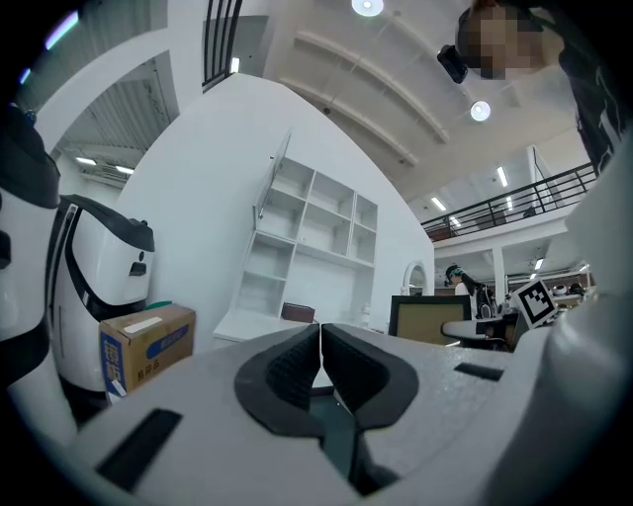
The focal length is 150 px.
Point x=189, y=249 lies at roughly 88.6 cm from the camera.
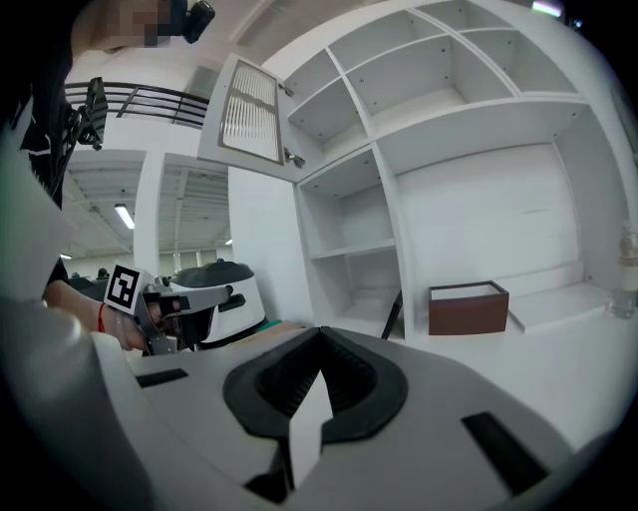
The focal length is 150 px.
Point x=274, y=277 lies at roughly 105.0 cm from the camera.
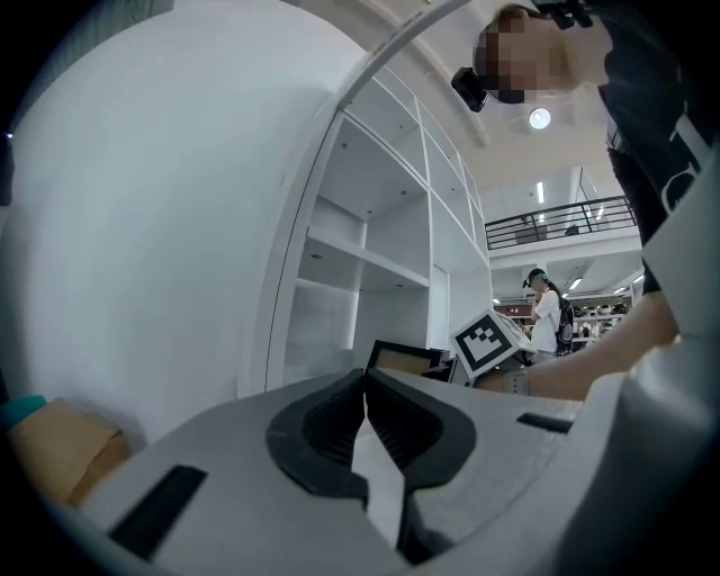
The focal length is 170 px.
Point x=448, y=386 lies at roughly 7.5 cm from the camera.
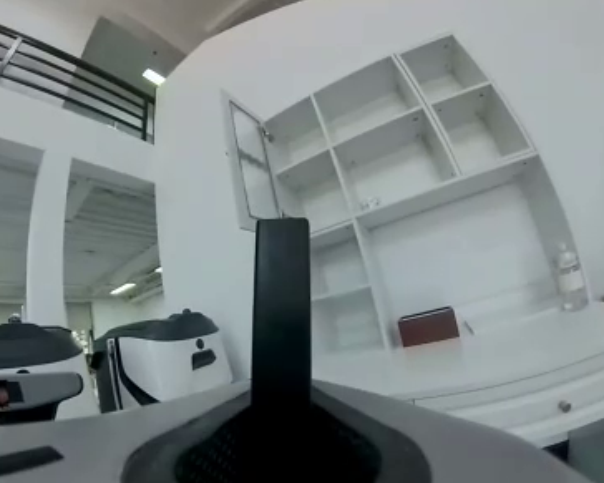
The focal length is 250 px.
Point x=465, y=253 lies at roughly 94.7 cm from the camera.
